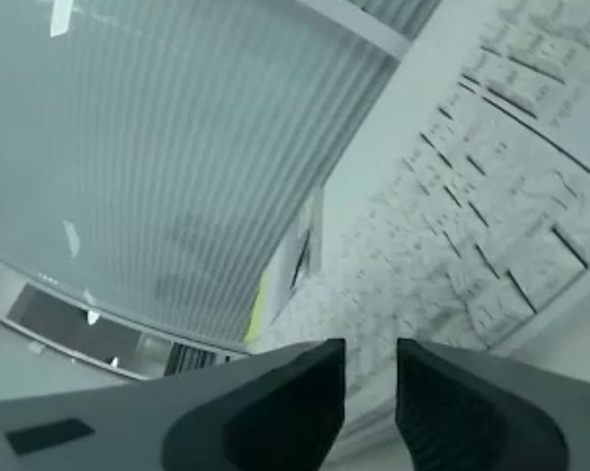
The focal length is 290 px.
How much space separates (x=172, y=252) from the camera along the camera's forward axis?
0.70 m

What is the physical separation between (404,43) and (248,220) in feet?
1.42

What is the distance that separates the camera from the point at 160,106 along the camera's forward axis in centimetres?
45.8

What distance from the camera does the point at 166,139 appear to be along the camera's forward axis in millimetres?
499

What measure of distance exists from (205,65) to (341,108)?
0.717 ft

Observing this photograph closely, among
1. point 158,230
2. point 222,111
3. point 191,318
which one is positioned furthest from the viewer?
point 191,318

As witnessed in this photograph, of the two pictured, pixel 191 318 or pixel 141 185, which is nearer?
pixel 141 185

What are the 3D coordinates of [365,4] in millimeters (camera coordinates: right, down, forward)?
(77, -306, 312)

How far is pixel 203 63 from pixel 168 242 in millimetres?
413

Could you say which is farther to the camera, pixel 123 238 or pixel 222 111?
pixel 123 238

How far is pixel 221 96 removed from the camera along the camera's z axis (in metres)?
0.44

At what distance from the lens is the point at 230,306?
836 millimetres

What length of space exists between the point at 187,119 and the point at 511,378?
522 mm

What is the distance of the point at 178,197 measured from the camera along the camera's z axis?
23.16 inches

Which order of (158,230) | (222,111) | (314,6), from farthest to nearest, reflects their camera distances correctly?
1. (158,230)
2. (222,111)
3. (314,6)

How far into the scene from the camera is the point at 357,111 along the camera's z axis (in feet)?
1.40

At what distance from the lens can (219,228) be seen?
63.5cm

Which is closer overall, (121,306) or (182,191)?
(182,191)

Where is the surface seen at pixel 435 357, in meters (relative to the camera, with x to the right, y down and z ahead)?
(0.042, 0.040, 0.084)

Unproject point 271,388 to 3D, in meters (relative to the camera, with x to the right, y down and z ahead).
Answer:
(-0.007, 0.040, 0.077)

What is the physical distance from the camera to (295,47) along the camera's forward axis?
372 millimetres

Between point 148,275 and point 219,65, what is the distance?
58.3 cm

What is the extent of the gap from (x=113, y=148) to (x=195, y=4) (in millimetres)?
307
